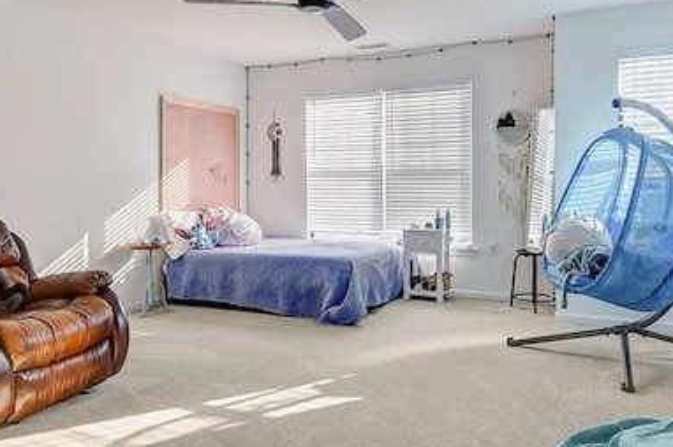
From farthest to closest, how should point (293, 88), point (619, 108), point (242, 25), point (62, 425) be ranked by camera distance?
1. point (293, 88)
2. point (242, 25)
3. point (619, 108)
4. point (62, 425)

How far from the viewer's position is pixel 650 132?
444 centimetres

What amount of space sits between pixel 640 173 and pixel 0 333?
3.62 meters

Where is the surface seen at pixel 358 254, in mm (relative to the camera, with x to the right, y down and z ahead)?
(193, 257, 5140)

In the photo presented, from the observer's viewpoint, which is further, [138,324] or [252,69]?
[252,69]

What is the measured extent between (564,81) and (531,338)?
209 cm

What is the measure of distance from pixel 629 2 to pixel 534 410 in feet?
10.5

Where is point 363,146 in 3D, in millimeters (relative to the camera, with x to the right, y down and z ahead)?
(299, -840, 6351)

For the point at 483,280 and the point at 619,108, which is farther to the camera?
the point at 483,280

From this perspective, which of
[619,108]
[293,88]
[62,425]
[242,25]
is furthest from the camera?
[293,88]

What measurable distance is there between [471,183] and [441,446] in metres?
3.62

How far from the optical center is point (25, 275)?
360cm

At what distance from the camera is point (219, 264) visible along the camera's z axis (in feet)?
17.5

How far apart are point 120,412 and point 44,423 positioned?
333 mm

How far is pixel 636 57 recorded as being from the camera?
14.7 feet

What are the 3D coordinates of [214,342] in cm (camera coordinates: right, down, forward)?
(-87, 84, 429)

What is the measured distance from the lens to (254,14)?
4.66 meters

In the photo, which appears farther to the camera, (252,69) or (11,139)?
(252,69)

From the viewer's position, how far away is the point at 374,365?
3.74 metres

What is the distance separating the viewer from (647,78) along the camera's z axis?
446 centimetres

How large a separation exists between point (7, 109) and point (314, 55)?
311 centimetres

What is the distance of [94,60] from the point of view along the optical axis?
192 inches

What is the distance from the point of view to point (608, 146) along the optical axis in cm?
412
